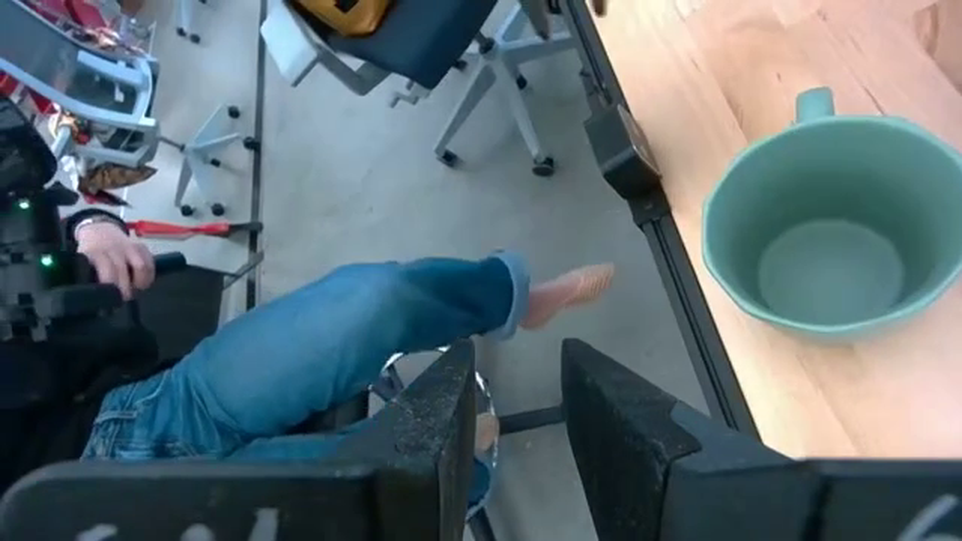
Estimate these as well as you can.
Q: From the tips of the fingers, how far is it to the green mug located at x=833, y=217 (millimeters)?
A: About 234 millimeters
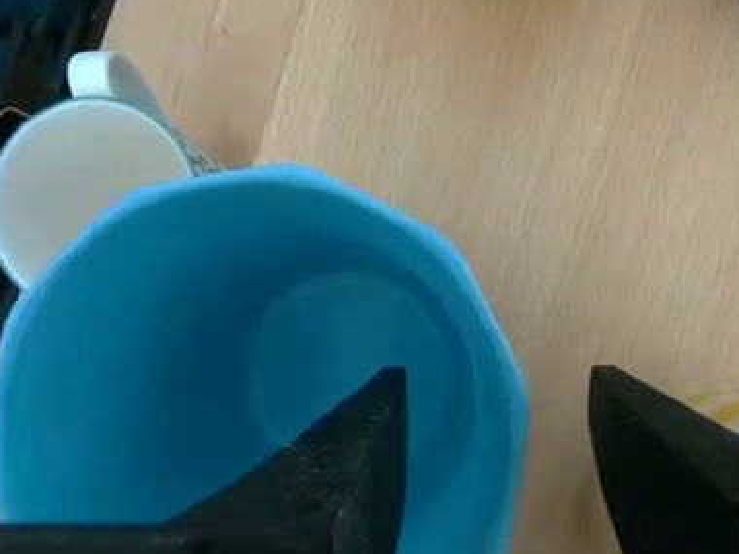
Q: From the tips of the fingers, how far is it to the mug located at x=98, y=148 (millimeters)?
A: About 204 millimeters
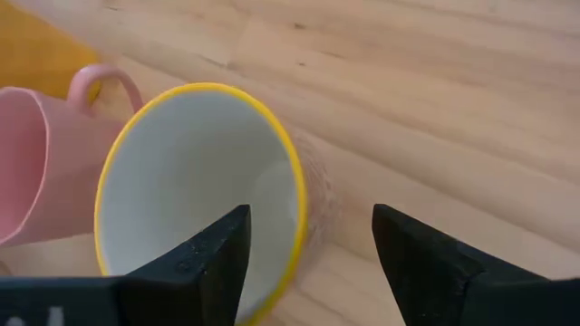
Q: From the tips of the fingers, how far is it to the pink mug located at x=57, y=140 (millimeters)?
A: About 138 millimeters
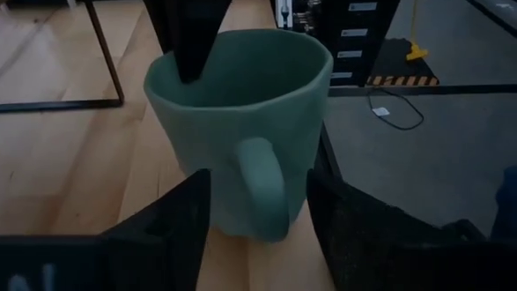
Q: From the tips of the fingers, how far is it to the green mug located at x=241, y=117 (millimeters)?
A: About 28 millimeters
